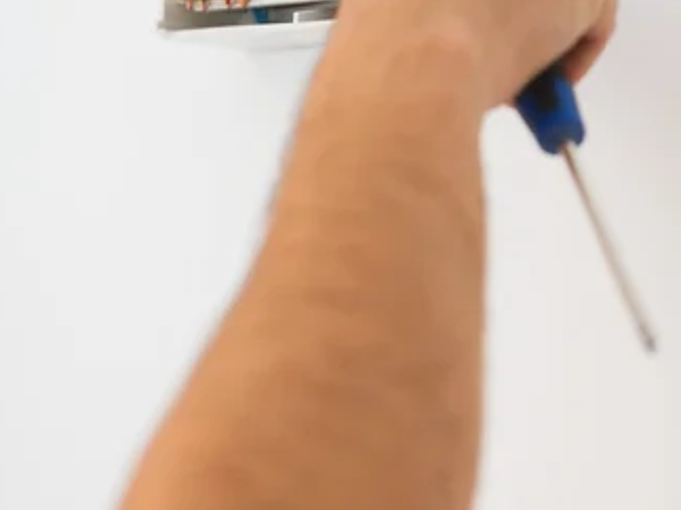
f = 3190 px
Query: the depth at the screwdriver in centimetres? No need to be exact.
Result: Around 108 centimetres
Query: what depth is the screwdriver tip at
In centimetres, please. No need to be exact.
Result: Around 113 centimetres
